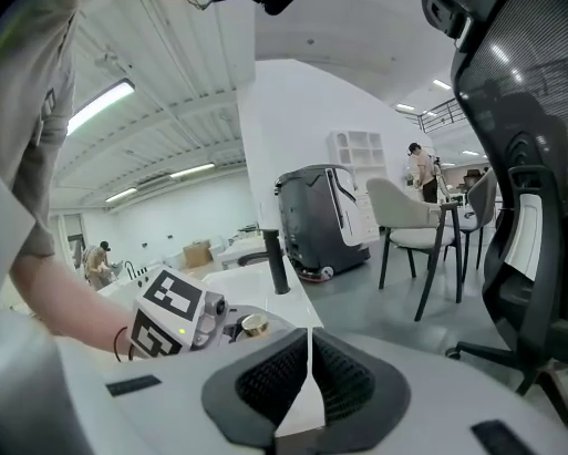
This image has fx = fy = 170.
Measured from the camera, the point at (319, 235) is 1.5 metres away.
In this image, the depth of the point at (368, 230) is roughly 2.3 metres.
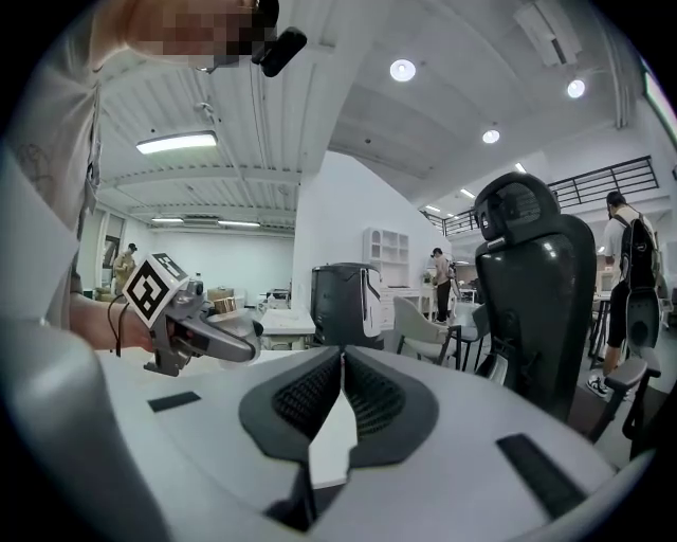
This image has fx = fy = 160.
Measured from the camera, the point at (434, 276) is 3.5 metres away.
In this image, the depth of the point at (244, 163) is roughly 2.0 metres.
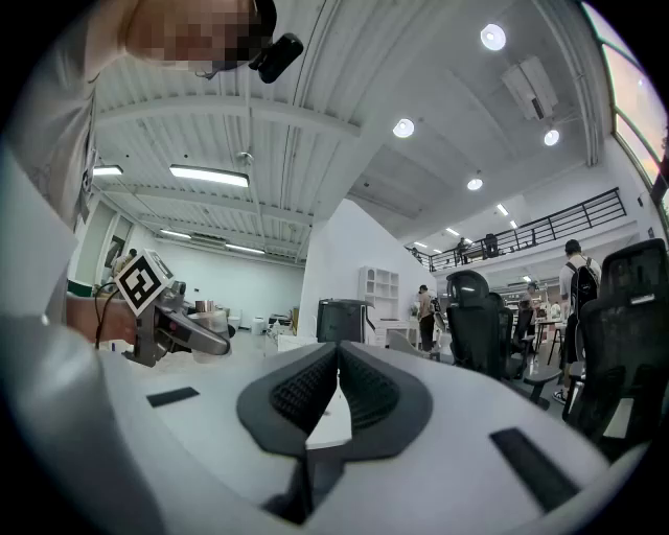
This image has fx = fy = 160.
Measured from the camera, the point at (359, 266) is 3.4 metres away.
In this image, the depth of the point at (395, 139) is roughly 3.7 metres.
